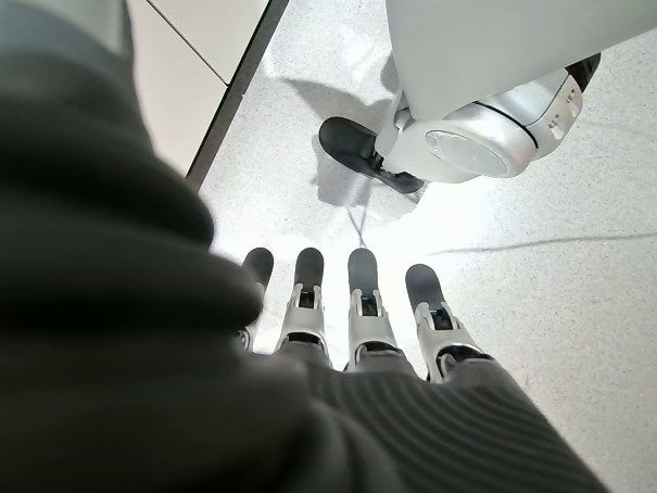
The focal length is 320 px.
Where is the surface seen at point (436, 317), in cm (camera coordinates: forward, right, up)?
(10.5, 3.4, -2.3)

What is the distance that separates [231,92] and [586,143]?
0.523 metres

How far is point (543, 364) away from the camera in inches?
19.43

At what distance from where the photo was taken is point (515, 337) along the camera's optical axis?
1.628 feet

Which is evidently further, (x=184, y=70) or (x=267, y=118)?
(x=267, y=118)

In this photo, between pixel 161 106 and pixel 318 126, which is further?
pixel 318 126

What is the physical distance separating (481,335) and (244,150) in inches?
18.39

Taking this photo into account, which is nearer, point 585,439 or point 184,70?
point 184,70

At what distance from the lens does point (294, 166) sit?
522 millimetres

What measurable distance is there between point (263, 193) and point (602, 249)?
508 millimetres

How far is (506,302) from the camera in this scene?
1.634 ft

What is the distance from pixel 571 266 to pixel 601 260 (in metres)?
0.042

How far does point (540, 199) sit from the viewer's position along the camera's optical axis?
19.50 inches

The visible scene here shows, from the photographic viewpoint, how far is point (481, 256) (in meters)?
0.505

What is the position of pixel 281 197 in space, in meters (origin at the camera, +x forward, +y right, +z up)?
(0.525, -0.076, 0.081)

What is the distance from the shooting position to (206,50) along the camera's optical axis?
1.281 ft

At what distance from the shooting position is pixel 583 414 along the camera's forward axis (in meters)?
0.498

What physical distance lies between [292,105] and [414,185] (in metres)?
0.229

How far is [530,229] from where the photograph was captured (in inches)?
19.55

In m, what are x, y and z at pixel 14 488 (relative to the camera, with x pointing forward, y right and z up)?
(0.032, -0.035, -0.027)

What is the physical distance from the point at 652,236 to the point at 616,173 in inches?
4.17
